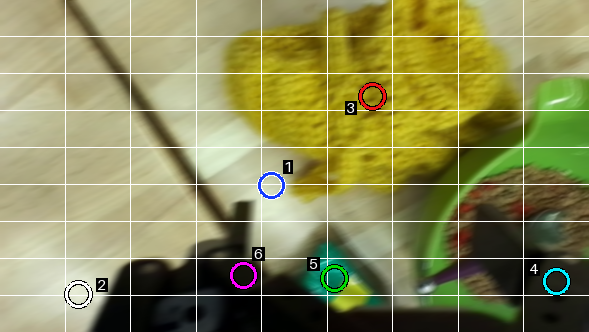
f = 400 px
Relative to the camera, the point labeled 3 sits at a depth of 22.3 cm.
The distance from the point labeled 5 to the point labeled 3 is 14.4 cm.
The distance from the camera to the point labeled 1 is 31.5 cm.
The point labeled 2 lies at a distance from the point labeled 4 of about 35.0 cm.
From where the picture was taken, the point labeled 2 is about 33.2 cm away.
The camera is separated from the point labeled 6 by 10.5 cm.
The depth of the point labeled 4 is 9.6 cm.
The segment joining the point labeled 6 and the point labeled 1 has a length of 21.0 cm.
